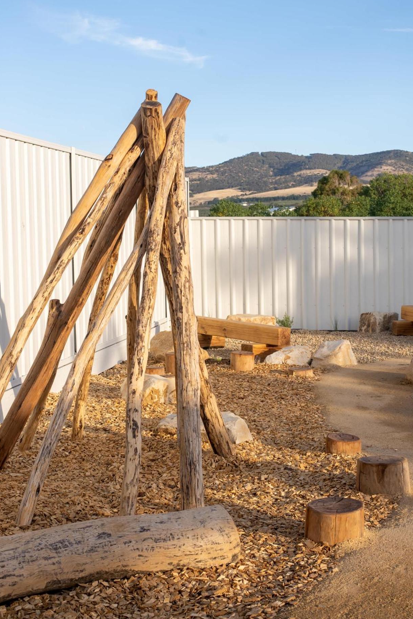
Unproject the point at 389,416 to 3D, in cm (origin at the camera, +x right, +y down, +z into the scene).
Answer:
(177, 103, 637)

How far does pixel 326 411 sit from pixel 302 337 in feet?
16.0

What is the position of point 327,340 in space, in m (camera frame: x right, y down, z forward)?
(2.01, 0.51, 10.95)

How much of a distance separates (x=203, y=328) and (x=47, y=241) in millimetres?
3294

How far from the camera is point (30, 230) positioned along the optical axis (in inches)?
264

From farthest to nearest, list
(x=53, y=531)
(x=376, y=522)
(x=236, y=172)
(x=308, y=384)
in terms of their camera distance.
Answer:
(x=236, y=172) → (x=308, y=384) → (x=376, y=522) → (x=53, y=531)

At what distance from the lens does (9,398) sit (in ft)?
20.0

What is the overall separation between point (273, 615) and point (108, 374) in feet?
18.7

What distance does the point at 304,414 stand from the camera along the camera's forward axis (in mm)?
6341

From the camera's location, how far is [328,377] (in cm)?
814

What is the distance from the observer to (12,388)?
617cm

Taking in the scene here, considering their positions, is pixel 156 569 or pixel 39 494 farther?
pixel 39 494

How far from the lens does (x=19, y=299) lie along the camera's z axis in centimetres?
649

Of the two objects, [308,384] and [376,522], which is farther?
[308,384]

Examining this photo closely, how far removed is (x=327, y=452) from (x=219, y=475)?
0.96 meters

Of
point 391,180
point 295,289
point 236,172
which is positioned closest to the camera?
point 295,289

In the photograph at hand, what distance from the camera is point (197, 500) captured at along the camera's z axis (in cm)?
364

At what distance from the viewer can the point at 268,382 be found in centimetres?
783

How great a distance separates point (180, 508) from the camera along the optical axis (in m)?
3.80

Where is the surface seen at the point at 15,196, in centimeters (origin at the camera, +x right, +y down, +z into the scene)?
(-183, -109, 639)

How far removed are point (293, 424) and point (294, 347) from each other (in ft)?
10.0

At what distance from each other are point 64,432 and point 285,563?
2.82 meters

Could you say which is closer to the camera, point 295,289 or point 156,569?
point 156,569
